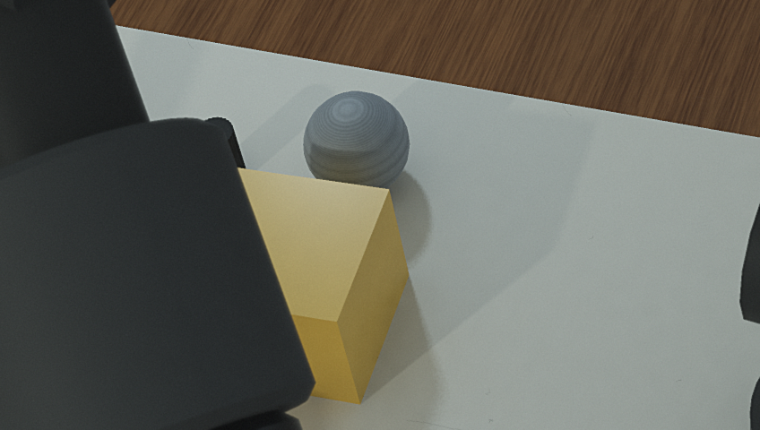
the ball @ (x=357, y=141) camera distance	32.4 inches.
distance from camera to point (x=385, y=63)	70.1 inches.
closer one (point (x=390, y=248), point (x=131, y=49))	Point (x=390, y=248).
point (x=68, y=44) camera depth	18.8 inches.
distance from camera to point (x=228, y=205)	18.7 inches.
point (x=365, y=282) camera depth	30.5 inches.
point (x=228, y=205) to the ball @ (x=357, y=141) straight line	13.8 inches.
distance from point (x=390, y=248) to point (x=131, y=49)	7.7 inches.
